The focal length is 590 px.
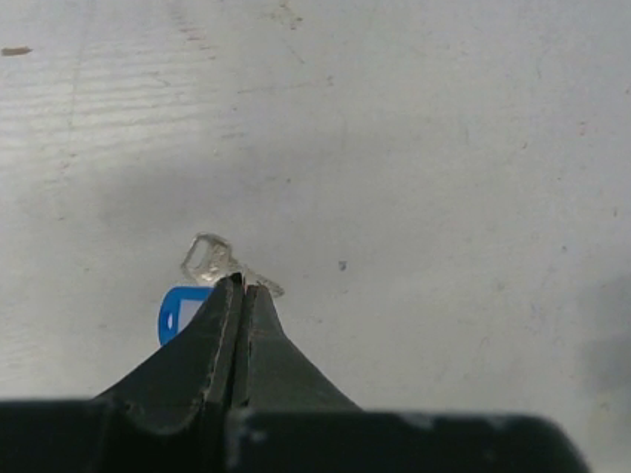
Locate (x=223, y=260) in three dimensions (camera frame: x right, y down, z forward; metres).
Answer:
(-0.046, 0.012, 0.288)

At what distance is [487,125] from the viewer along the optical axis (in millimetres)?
320

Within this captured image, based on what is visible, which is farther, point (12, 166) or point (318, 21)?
point (318, 21)

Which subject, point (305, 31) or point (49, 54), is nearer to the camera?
point (49, 54)

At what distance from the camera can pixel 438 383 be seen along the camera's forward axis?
0.332 metres

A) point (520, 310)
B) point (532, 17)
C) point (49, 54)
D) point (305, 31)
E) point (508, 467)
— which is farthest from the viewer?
point (520, 310)

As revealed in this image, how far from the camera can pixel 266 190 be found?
0.290 m

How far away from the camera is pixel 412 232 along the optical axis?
0.315 m

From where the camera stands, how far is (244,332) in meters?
0.107

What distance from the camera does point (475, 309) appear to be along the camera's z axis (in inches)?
13.08

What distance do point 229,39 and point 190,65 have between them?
0.023 meters

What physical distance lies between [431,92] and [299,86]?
0.071 m

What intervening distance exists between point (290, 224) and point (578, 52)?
187 millimetres

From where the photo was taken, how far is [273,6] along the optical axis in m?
0.279

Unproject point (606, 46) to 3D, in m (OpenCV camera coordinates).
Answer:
(0.161, -0.106, 0.335)

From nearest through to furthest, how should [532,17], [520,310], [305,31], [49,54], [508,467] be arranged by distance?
[508,467] < [49,54] < [305,31] < [532,17] < [520,310]

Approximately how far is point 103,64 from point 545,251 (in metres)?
0.256

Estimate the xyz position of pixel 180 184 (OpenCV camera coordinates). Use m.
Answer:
(-0.065, -0.025, 0.277)

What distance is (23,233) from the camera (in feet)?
0.849

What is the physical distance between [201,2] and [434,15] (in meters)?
0.120

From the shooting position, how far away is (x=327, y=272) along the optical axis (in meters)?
0.304

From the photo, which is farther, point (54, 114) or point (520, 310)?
point (520, 310)

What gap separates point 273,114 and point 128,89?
7.0 cm
